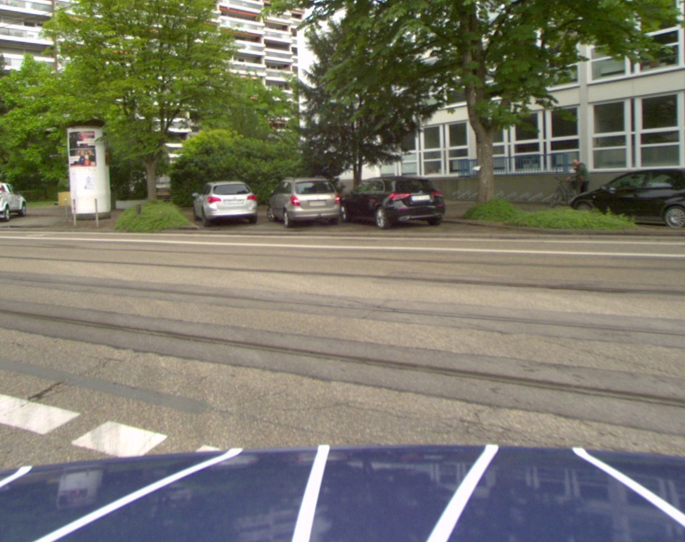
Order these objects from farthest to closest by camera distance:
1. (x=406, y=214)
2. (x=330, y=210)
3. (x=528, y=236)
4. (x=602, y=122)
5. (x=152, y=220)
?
(x=602, y=122)
(x=152, y=220)
(x=330, y=210)
(x=406, y=214)
(x=528, y=236)

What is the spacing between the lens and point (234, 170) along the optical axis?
74.8 feet

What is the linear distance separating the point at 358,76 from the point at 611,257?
8.43 metres

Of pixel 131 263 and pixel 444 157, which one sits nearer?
pixel 131 263

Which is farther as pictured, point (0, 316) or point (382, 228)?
point (382, 228)

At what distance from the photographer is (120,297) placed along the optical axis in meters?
6.98

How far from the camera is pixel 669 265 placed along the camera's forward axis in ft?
26.6

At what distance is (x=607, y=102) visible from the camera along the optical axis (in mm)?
20009

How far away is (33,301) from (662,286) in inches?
330

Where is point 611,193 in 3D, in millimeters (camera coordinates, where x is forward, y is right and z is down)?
(12562, 6715, -1988)

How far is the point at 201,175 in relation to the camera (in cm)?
2360

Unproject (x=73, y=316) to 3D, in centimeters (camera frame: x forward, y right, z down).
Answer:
(599, -324, 53)

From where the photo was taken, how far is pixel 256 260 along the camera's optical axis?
9.71 m

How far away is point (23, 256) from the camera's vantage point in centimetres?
1141

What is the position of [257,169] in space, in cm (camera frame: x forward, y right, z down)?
(2253, -398, -474)

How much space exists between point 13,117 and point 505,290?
4133 cm

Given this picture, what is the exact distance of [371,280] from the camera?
7.61 metres

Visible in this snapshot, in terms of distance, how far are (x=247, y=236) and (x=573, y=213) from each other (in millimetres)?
8574

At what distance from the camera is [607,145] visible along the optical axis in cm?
2157

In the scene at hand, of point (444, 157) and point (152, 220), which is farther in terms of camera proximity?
point (444, 157)

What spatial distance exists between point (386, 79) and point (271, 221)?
20.4ft

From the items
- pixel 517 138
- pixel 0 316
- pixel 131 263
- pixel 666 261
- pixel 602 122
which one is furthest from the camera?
pixel 517 138

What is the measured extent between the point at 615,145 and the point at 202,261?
1991 centimetres
